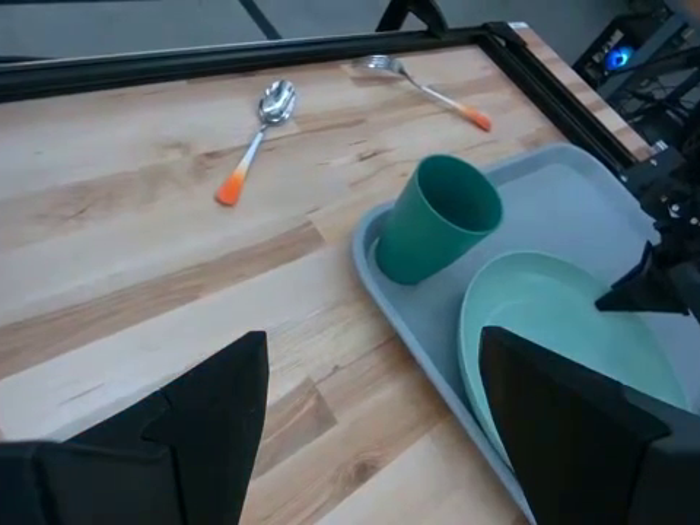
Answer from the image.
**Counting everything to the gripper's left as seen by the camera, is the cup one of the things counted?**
no

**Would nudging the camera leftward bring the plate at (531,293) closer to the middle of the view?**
no

